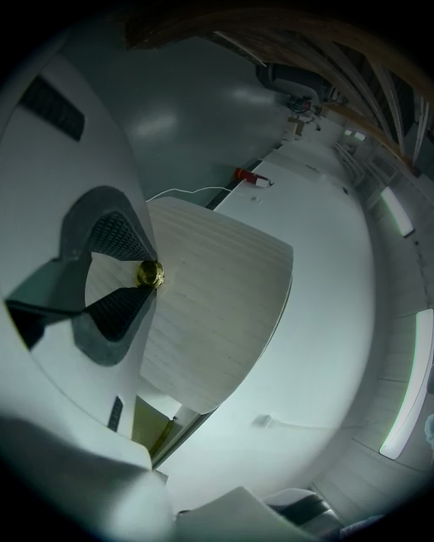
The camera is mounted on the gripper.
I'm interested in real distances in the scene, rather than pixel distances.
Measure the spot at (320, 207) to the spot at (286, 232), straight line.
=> About 860 mm.
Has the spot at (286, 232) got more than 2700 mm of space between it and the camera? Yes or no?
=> no
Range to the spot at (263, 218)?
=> It's about 1167 mm away.
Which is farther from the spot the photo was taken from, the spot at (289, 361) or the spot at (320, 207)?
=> The spot at (320, 207), by depth.
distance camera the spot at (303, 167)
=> Depth: 1786 mm.
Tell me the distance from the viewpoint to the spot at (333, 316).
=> 819 mm from the camera.
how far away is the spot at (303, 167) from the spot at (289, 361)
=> I get 3101 mm.
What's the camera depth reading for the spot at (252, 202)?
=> 1249 mm, roughly.
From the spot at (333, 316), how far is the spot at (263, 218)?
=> Around 1093 mm, point to point.
